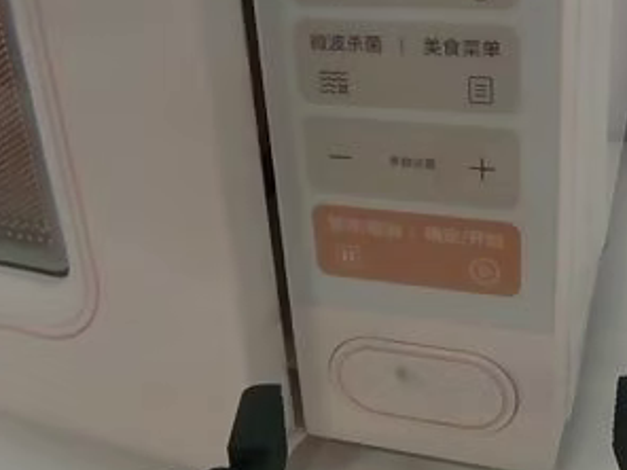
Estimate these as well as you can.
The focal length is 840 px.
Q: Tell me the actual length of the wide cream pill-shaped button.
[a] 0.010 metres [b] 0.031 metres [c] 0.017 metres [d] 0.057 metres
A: d
